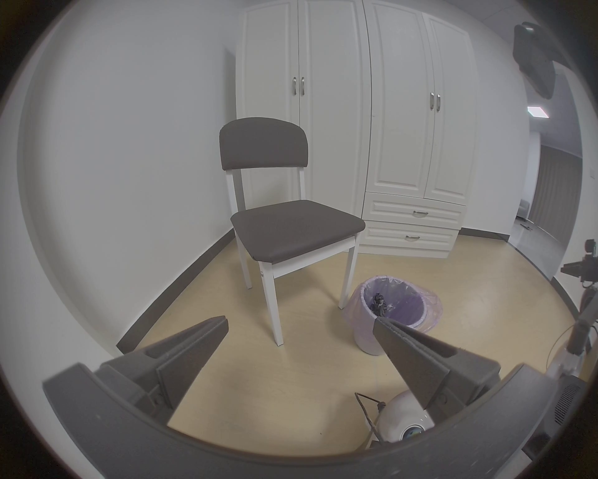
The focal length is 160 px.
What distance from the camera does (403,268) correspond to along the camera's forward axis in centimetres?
96.0

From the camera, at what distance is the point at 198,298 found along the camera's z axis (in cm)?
75.7

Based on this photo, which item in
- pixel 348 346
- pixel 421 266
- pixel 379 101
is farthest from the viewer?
pixel 421 266

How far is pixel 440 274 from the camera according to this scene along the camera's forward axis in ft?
2.845

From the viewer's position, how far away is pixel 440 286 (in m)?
0.775

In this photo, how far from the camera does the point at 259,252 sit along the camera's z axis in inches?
13.93

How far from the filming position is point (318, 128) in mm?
791

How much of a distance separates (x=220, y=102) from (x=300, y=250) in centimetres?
128.1

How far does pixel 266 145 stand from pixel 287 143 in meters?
0.101

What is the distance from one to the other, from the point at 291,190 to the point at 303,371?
0.932m

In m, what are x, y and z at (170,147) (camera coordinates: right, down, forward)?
(-0.652, -0.474, 0.614)

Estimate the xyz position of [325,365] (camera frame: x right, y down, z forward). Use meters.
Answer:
(0.095, 0.449, 0.488)

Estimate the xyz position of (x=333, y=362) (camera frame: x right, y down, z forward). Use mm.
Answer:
(125, 446, 495)

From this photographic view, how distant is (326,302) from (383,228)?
63.2 cm

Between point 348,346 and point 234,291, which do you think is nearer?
point 348,346

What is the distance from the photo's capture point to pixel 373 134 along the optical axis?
2.462ft

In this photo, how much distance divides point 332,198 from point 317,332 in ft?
2.459

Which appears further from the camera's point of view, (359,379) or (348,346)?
(348,346)

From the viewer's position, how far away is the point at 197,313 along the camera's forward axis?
0.672m

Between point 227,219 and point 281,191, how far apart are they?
0.541 meters

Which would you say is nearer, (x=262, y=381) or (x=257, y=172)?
(x=262, y=381)

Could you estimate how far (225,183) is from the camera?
3.761ft

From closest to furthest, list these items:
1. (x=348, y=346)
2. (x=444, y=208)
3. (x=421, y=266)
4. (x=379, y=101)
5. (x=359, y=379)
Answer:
(x=359, y=379) → (x=348, y=346) → (x=379, y=101) → (x=444, y=208) → (x=421, y=266)
